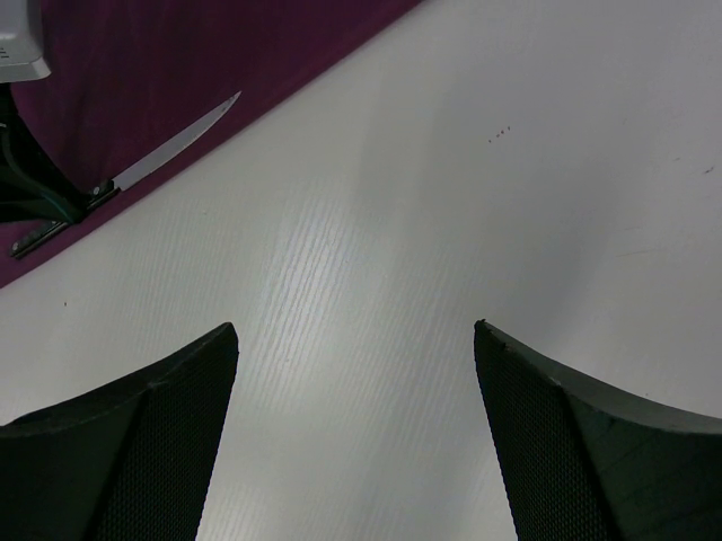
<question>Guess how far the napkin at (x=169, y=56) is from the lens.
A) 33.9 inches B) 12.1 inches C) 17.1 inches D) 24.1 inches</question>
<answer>B)</answer>
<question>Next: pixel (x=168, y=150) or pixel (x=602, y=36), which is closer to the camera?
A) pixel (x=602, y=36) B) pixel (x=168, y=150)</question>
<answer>A)</answer>
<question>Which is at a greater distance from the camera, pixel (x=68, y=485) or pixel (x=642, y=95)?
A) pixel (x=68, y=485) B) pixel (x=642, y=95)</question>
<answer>B)</answer>
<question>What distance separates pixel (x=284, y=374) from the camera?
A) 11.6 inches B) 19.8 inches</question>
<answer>A)</answer>
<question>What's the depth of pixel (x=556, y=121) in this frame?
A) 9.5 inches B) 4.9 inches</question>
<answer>A)</answer>
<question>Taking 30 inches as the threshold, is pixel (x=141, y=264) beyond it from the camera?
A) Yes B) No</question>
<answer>B)</answer>
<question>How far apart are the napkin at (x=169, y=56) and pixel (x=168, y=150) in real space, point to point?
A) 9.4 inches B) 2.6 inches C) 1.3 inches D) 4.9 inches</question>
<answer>B)</answer>
